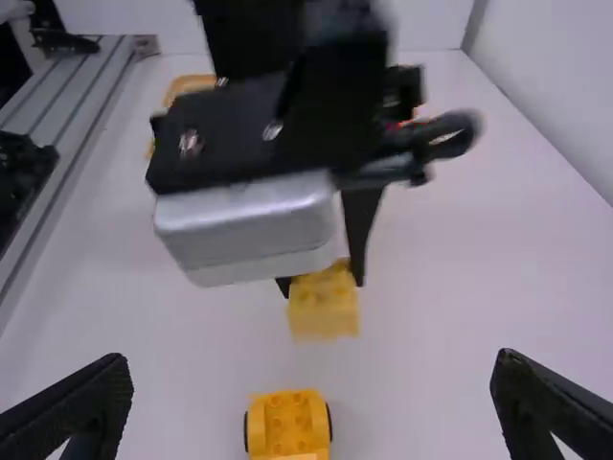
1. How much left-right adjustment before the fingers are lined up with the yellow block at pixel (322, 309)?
right 0.6cm
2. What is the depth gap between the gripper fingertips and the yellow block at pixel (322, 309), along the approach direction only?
roughly 7.2cm
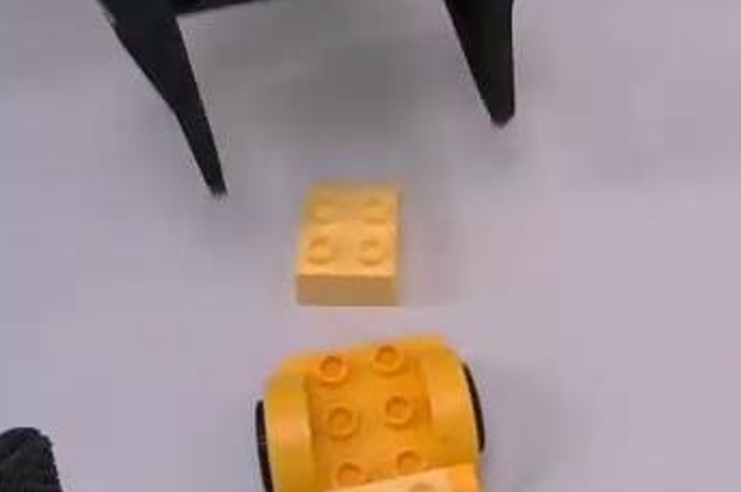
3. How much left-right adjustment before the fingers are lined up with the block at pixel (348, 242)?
left 3.7cm
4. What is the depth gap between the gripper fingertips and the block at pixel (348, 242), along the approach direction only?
roughly 16.7cm
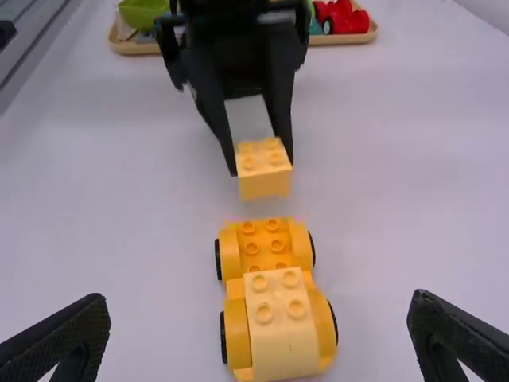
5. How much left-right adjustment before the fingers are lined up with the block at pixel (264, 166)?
right 0.4cm
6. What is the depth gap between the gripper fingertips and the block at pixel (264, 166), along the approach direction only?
roughly 10.4cm
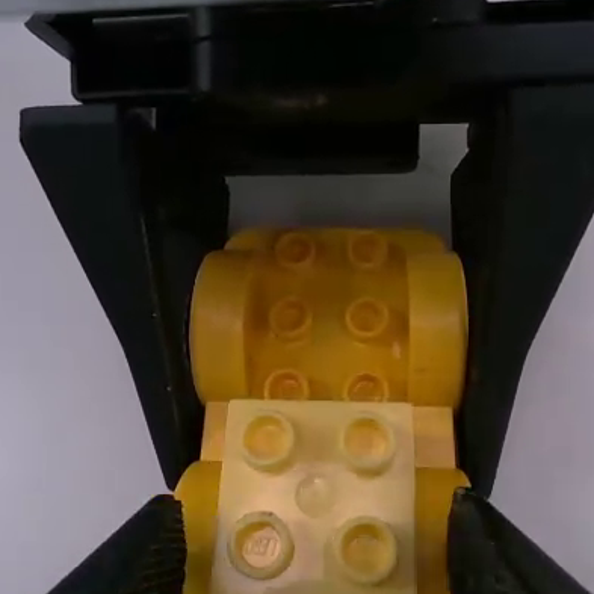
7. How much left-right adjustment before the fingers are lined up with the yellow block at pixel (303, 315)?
left 0.2cm
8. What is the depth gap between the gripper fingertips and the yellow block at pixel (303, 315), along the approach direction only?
roughly 2.5cm
